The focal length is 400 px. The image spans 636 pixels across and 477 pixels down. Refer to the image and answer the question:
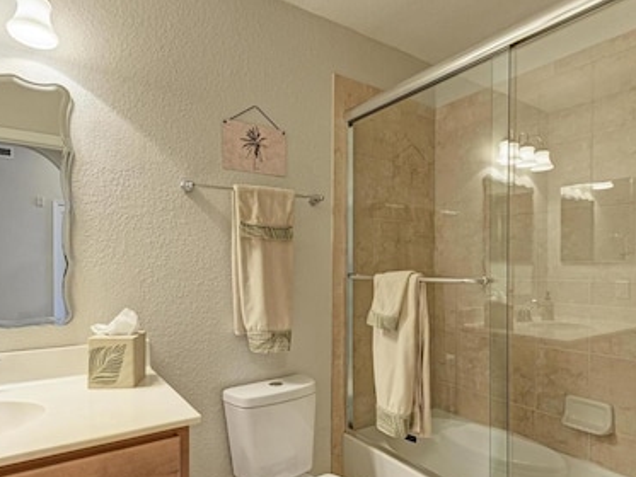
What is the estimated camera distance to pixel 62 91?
4.09 ft

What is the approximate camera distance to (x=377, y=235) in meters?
2.02

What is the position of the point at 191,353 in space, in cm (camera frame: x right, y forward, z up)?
(-49, 145, -44)

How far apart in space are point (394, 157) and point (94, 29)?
140 cm

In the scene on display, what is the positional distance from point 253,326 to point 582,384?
1.39 metres

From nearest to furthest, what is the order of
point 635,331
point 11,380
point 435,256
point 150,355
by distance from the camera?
1. point 11,380
2. point 150,355
3. point 635,331
4. point 435,256

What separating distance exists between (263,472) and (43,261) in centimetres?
109

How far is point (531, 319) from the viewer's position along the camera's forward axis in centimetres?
184

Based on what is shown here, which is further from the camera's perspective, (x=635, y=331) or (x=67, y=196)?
(x=635, y=331)

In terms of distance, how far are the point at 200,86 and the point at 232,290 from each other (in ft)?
2.63

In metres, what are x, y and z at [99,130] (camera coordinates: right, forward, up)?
(-0.75, 1.31, 0.36)

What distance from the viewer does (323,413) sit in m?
1.83

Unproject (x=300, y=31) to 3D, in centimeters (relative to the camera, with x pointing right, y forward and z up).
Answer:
(-10, 185, 91)

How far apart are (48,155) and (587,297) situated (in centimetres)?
211

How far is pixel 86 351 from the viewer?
3.97ft

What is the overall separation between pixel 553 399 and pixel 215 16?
213 cm

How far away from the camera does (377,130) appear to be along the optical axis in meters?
2.02

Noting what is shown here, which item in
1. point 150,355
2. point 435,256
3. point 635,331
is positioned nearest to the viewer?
point 150,355

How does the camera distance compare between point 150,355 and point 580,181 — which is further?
point 580,181

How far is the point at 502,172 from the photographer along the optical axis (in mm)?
1944

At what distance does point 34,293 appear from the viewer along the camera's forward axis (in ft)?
3.82

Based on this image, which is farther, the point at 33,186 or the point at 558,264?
the point at 558,264

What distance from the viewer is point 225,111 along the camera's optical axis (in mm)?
1602
